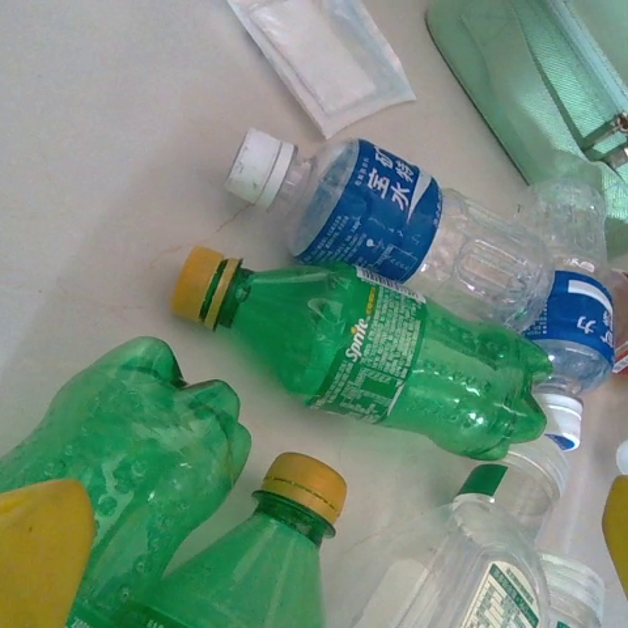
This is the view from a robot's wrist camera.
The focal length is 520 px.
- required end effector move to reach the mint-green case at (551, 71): Right by 13.7 centimeters, up by 7.0 centimeters and forward by 30.5 centimeters.
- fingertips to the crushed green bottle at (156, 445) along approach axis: 4.4 centimeters.
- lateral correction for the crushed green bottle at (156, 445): Left.
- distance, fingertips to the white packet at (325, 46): 30.0 centimeters.
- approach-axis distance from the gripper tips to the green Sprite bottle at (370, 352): 9.8 centimeters.
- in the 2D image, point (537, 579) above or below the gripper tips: Below.
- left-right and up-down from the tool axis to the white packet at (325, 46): Left by 1.2 centimeters and up by 8.4 centimeters.
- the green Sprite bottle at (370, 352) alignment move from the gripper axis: Right by 1.0 centimeters and down by 2.5 centimeters.
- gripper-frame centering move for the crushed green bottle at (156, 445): Left by 5.3 centimeters and down by 2.4 centimeters.
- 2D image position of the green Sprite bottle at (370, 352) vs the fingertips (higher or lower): Higher.
